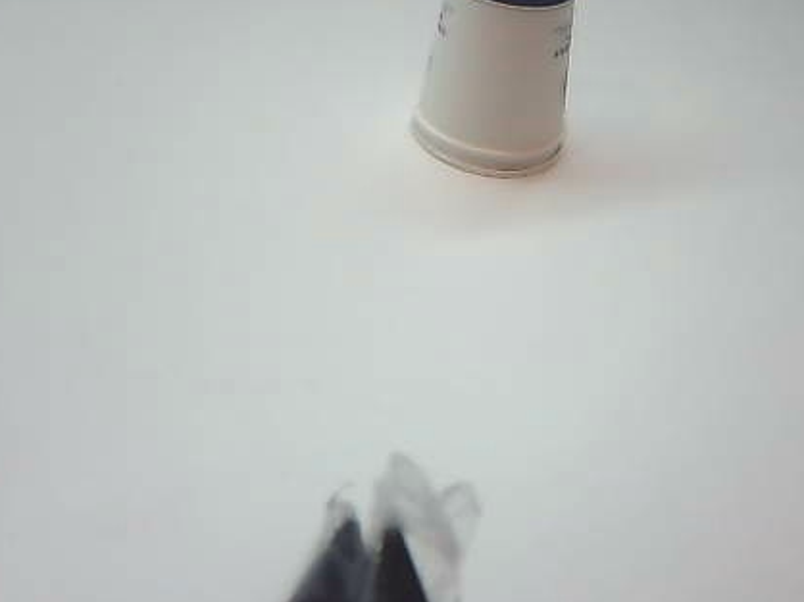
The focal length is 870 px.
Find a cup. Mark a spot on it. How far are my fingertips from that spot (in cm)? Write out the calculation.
Where the fingertips would meet: pixel (365, 546), depth ≈ 9.5 cm
Cup: pixel (493, 102), depth ≈ 38.9 cm
Ahead = object depth − fingertip depth = 38.9 − 9.5 = 29.4 cm
Right of the fingertips ≈ 2.8 cm
Down from the fingertips ≈ -8.0 cm
Total distance = √(ahead² + right² + down²) = √(29.4² + 2.8² + (-8.0)²) = 30.6 cm
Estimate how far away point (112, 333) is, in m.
0.294
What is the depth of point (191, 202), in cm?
35.8
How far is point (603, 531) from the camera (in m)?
0.255
